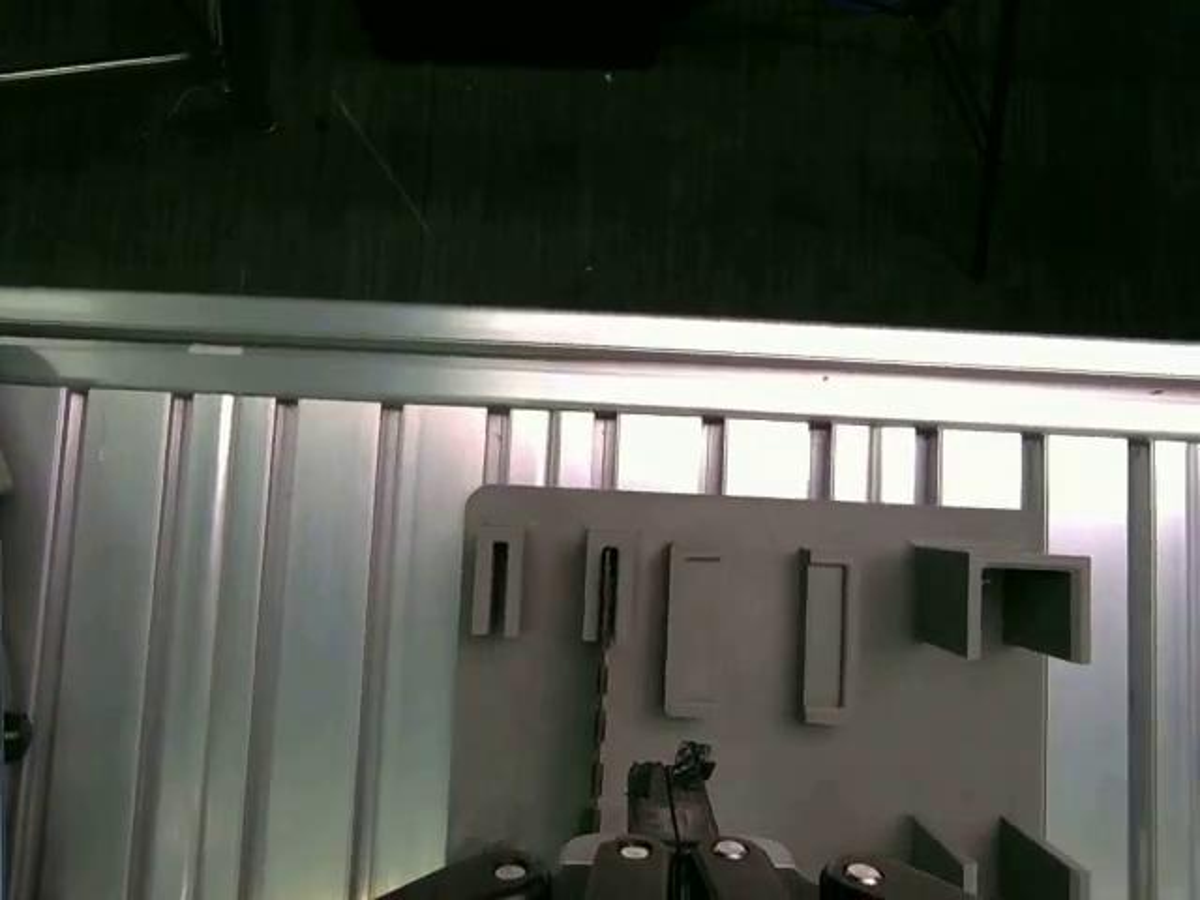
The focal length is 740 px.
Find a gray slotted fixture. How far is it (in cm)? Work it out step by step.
Pixel: (777, 632)
Opposite edges: (458, 677), (1044, 706)
Size in the image = sqrt((1044 - 458)**2 + (706 - 677)**2) = 587 px
Real size ~ 20.9 cm
Distance = focal length * real size / size in the image = 740 * 20.9 / 587 = 26.3 cm
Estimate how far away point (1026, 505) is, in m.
0.272
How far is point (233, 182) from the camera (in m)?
1.068
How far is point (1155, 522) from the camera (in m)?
0.271
